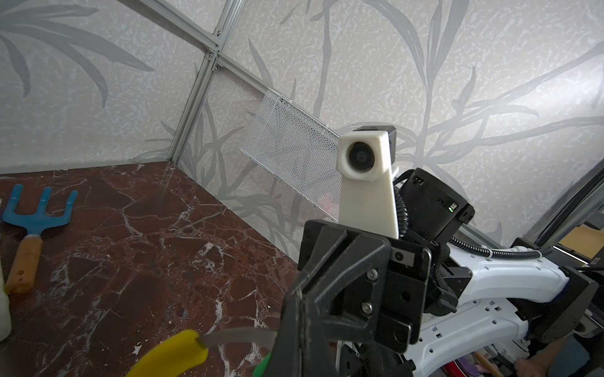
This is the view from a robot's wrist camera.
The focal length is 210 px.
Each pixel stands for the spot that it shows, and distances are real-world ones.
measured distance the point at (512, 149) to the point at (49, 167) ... 108.0cm
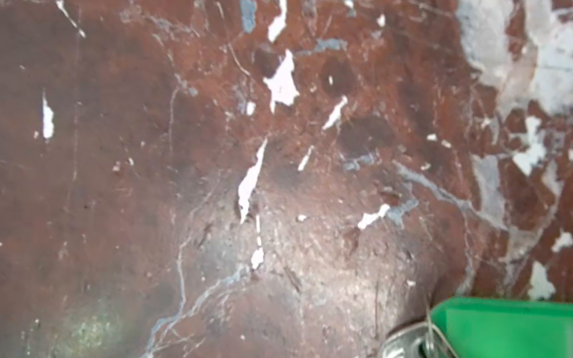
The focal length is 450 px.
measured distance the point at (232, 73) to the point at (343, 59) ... 3.3cm
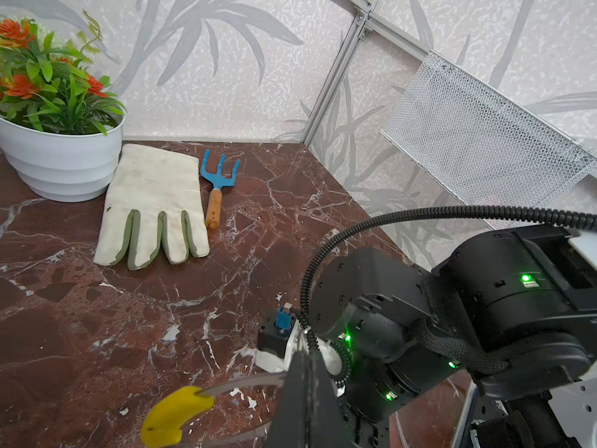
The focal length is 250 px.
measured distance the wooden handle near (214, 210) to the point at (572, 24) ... 72.0cm
